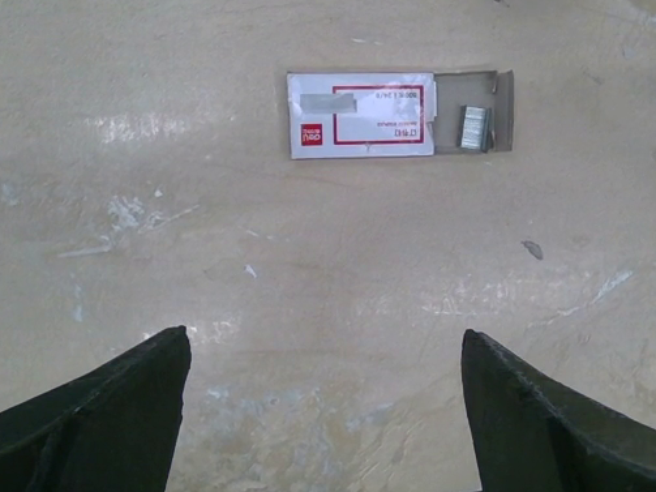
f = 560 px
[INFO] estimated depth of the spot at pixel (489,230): 28.7cm
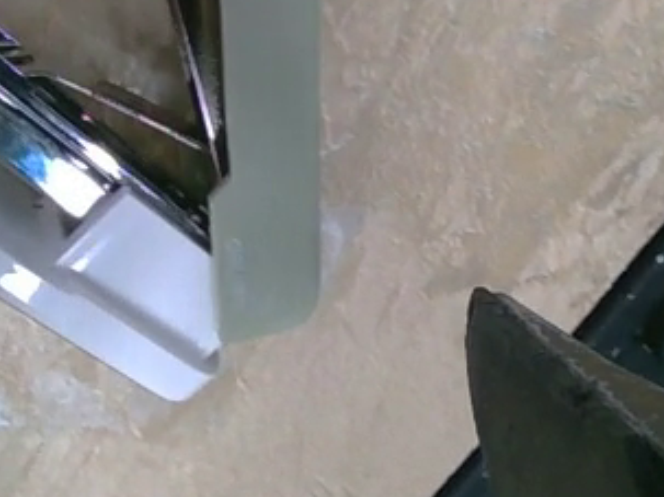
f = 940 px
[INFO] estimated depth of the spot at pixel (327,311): 21.7cm
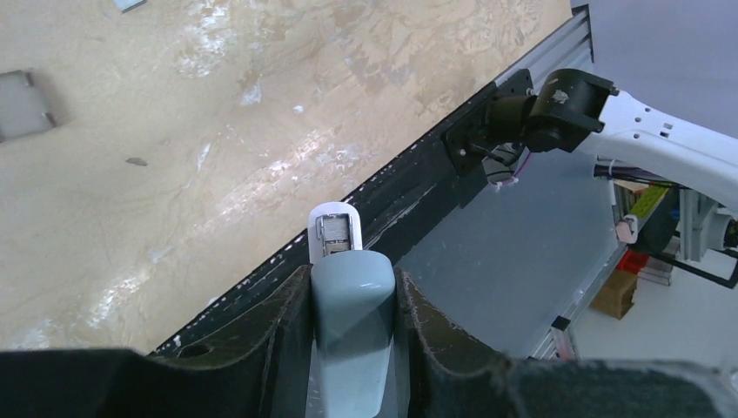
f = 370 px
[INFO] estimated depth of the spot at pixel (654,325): 223.1cm
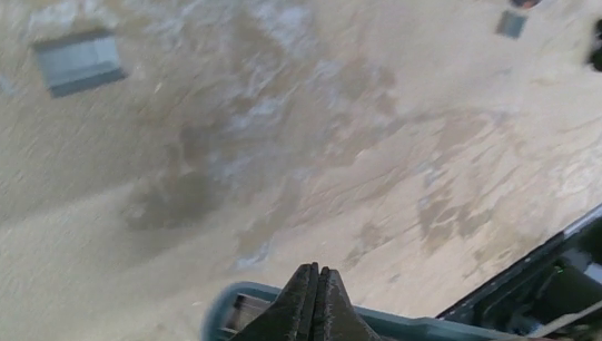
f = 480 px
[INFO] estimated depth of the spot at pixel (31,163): 14.6cm
